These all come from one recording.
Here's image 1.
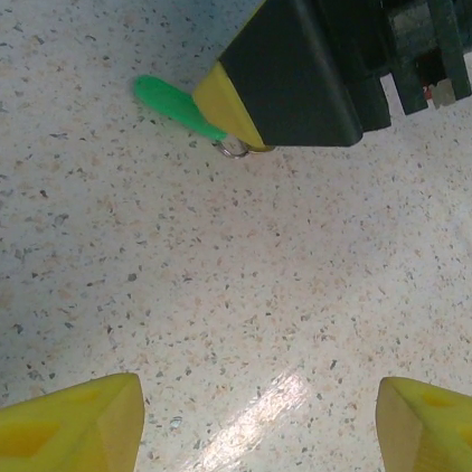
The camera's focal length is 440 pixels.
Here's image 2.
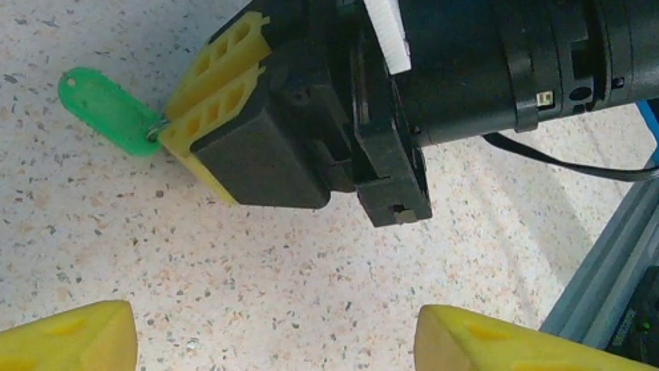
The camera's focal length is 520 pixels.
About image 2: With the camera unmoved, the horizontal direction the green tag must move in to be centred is right.
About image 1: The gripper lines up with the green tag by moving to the left.
